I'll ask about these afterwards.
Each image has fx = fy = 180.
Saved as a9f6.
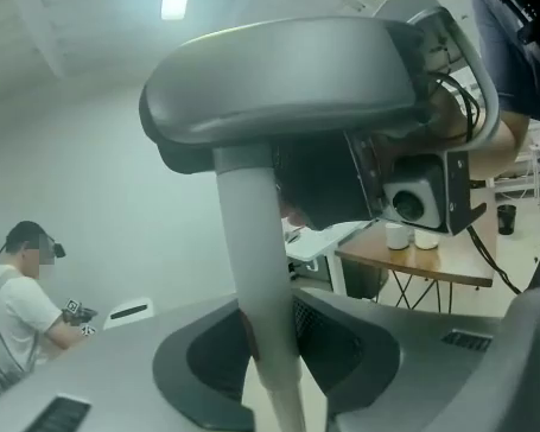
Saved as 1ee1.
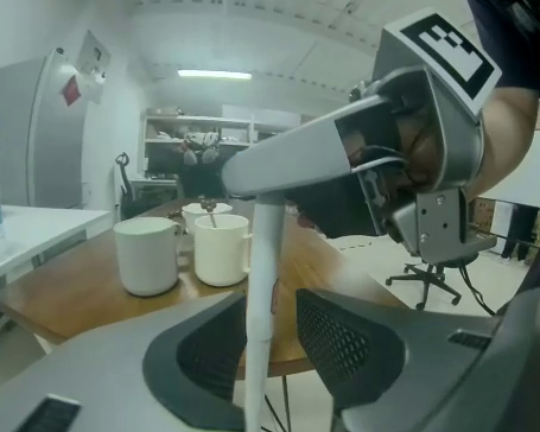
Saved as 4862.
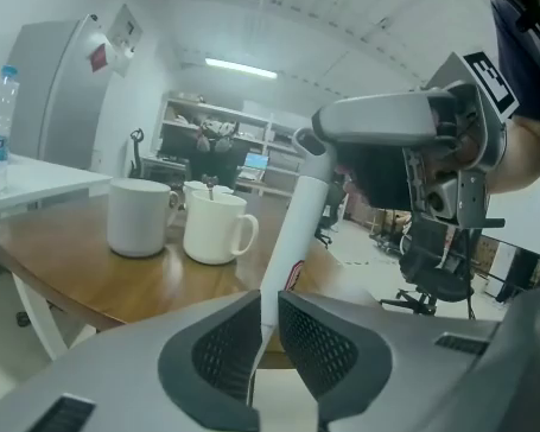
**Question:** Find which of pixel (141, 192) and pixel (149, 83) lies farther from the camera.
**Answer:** Pixel (149, 83)

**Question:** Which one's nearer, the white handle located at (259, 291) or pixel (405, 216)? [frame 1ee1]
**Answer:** Pixel (405, 216)

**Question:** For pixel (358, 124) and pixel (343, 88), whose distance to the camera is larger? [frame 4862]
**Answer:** Pixel (343, 88)

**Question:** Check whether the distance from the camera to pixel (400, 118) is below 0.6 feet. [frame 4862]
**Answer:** Yes

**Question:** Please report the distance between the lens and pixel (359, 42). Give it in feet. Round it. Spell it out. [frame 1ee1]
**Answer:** Six feet

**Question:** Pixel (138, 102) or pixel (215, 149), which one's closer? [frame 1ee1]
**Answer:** Pixel (215, 149)

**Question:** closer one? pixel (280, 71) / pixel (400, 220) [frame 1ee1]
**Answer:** Pixel (400, 220)

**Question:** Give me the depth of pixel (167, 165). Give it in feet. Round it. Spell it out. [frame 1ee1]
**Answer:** Nine feet

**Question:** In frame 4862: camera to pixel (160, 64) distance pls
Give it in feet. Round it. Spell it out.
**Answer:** Six feet

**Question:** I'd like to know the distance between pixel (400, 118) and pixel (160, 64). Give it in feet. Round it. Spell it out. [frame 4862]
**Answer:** Eleven feet

